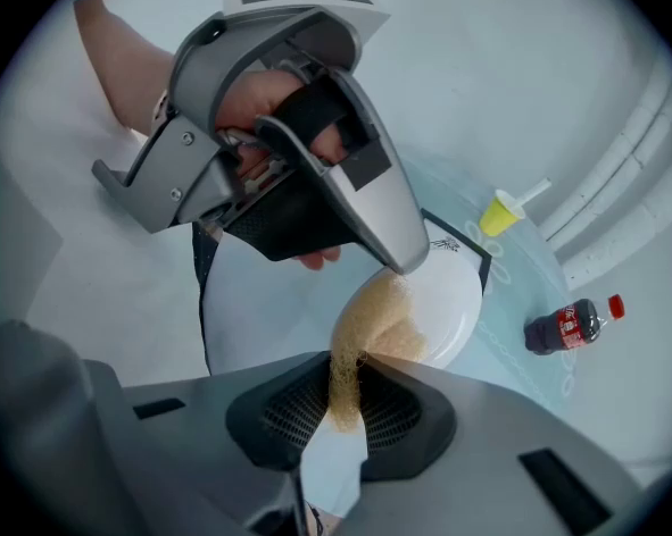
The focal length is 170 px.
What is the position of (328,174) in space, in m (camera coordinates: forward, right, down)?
(0.070, -0.004, -0.041)

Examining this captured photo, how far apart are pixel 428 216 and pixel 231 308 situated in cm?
33.1

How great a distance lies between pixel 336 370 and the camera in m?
0.079

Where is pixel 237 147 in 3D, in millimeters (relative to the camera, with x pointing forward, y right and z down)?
(89, -64, -77)

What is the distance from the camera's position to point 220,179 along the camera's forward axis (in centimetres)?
7.4

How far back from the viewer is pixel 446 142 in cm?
49.2

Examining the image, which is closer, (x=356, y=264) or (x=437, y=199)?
(x=356, y=264)

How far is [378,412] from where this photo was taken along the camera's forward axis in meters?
0.062

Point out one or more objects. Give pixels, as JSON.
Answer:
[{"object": "plate", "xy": [445, 302]}]

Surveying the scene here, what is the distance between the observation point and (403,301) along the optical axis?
10.4 cm

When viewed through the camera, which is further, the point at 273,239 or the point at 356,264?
the point at 356,264

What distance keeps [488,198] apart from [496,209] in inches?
7.17

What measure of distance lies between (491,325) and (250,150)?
343 mm

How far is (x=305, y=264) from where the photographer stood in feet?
0.422

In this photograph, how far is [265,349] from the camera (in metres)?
0.173

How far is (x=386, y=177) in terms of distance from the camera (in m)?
0.076

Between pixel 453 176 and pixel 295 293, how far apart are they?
49.6 centimetres

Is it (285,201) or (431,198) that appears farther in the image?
(431,198)
